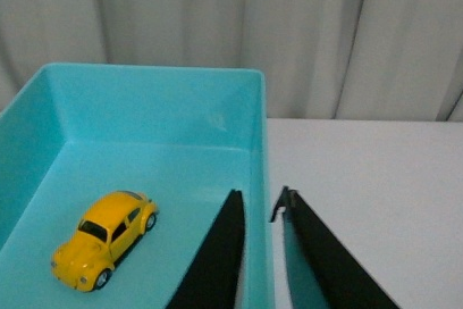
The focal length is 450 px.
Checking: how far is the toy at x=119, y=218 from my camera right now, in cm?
38 cm from the camera.

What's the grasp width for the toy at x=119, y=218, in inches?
Around 2 in across.

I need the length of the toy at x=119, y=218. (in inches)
Roughly 4 in at its longest.

